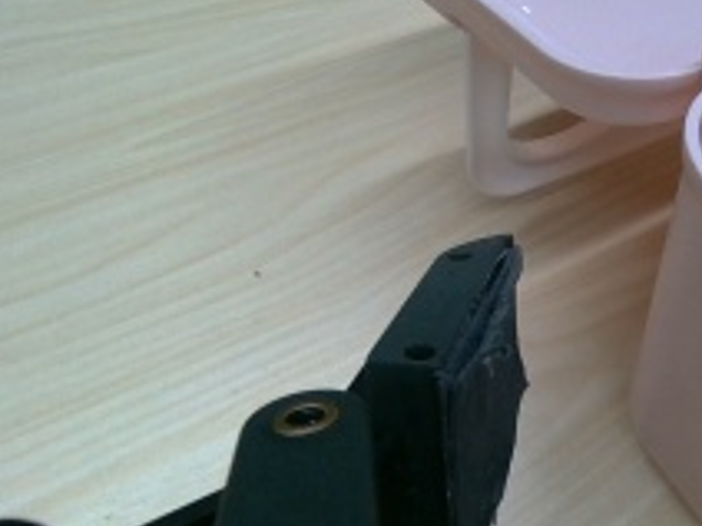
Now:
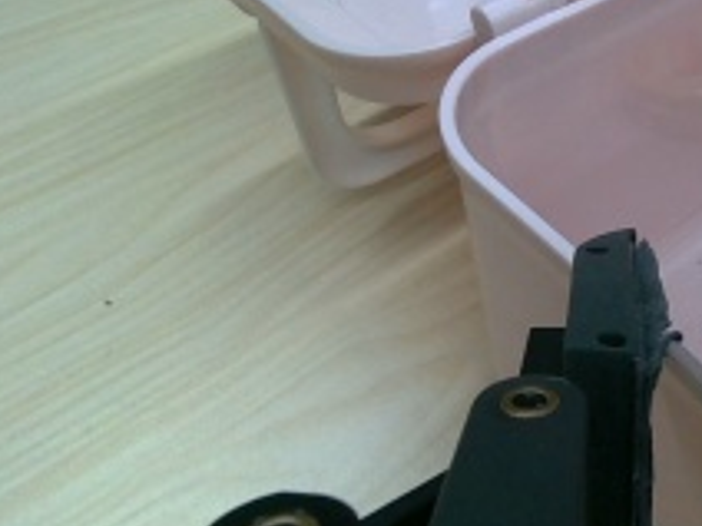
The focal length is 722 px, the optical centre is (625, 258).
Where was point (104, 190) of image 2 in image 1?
[258, 166]
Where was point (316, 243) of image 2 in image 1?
[453, 242]
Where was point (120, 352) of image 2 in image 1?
[267, 321]
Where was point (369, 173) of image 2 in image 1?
[515, 183]
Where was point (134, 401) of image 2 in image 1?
[278, 370]
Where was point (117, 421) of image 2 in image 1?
[262, 387]
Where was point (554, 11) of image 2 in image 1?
out of view
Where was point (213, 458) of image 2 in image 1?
hidden
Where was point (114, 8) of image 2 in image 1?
out of view
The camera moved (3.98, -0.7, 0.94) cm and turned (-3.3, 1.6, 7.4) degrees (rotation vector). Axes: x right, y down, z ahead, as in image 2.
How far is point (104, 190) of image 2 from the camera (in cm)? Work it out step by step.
Same point in image 1: (258, 166)
Lens distortion: small
With the camera's turn undone = (258, 166) rotated by (3.3, -1.6, -7.4) degrees = (218, 172)
Parallax in x = 218 - 104 = 114 px
Pixels from centre = 218 - 625 = -407 px
Depth = (focal length * move right - pixels from centre * move ahead) / parallax = (722 * 3.98 - (-407) * 0.94) / 114 = (2873.56 - (-382.58)) / 114 = 3256.14 / 114 = 28.6 cm
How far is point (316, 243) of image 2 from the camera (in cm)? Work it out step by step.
Same point in image 1: (453, 242)
Lens distortion: small
With the camera's turn undone = (453, 242) rotated by (3.3, -1.6, -7.4) degrees = (428, 224)
Parallax in x = 428 - 316 = 112 px
Pixels from centre = 428 - 625 = -197 px
Depth = (focal length * move right - pixels from centre * move ahead) / parallax = (722 * 3.98 - (-197) * 0.94) / 112 = (2873.56 - (-185.18)) / 112 = 3058.74 / 112 = 27.3 cm
